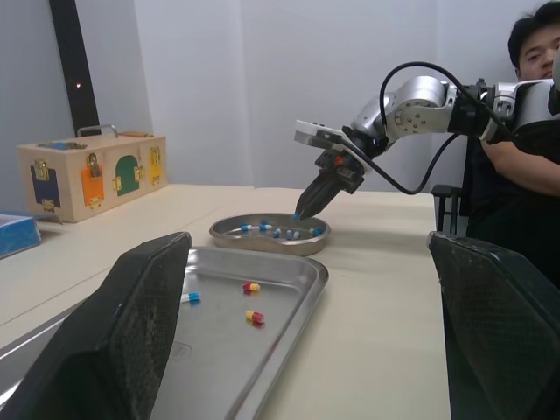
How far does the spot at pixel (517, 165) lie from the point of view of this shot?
85.2 centimeters
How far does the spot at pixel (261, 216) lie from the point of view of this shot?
53.1 centimeters
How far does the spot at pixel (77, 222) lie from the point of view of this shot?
60.9 centimeters
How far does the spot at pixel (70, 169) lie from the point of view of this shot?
58.4 centimeters
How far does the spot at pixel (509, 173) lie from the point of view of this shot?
88.0 centimeters
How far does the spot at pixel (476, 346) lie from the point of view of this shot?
7.8 centimeters
